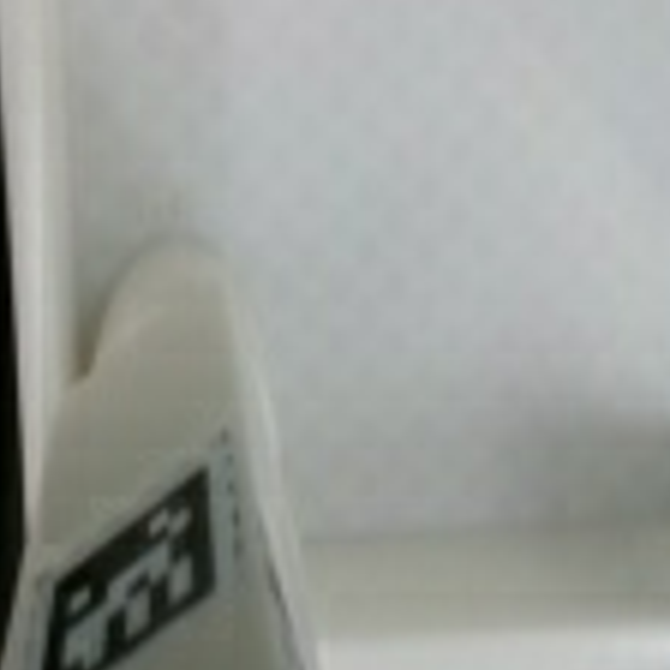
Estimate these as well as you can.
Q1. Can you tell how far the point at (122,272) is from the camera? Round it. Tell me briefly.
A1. Estimated at 17 cm.

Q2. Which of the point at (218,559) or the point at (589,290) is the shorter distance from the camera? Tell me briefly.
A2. Going with the point at (218,559).

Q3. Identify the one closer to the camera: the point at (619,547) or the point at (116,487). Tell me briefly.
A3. The point at (116,487).

